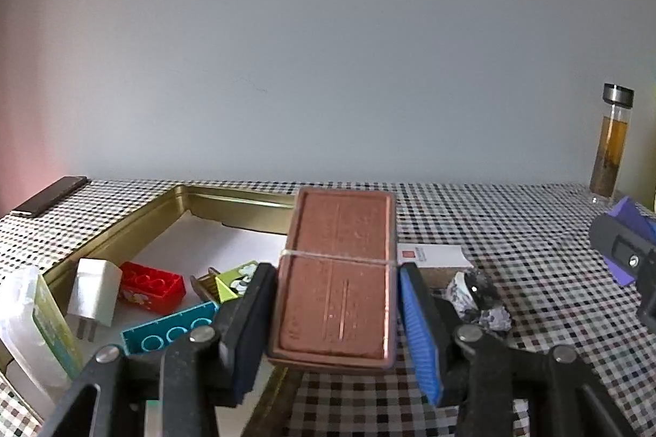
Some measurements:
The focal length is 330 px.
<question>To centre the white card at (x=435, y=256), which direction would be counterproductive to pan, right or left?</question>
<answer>left</answer>
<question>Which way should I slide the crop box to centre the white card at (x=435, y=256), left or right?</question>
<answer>right</answer>
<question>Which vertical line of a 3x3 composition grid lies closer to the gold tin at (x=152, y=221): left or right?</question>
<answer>left</answer>
